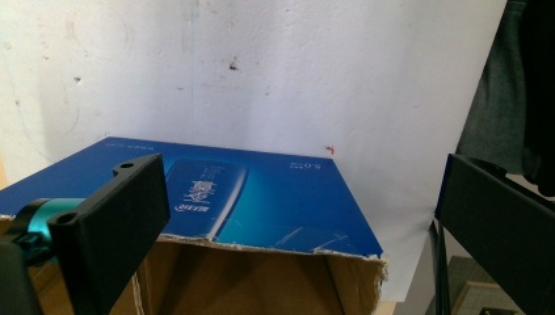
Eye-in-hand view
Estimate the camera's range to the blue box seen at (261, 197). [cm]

21.7cm.

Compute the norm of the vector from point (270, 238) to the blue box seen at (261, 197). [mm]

51mm.

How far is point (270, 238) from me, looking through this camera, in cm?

17.0cm.

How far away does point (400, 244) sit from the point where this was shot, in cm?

36.4cm.

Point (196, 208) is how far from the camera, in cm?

19.0cm.

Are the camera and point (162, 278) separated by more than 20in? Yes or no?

No.

